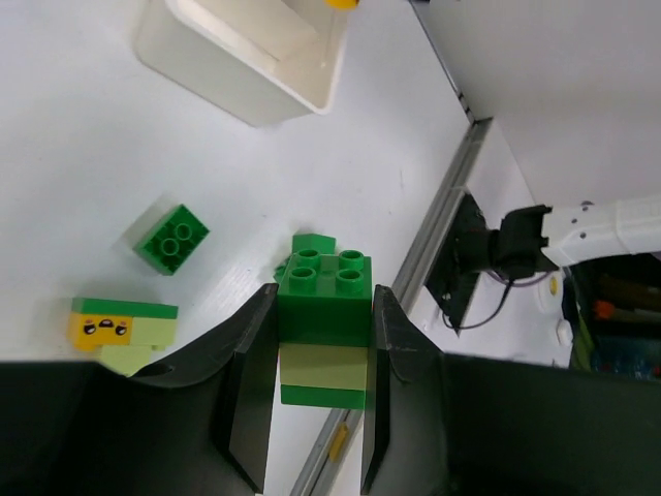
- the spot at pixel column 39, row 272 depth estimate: 11 in
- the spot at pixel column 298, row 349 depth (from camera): 6 in
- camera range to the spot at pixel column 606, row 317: 147 in
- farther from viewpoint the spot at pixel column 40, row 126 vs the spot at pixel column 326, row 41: The spot at pixel column 326, row 41
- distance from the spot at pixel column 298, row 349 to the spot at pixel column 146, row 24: 11 in
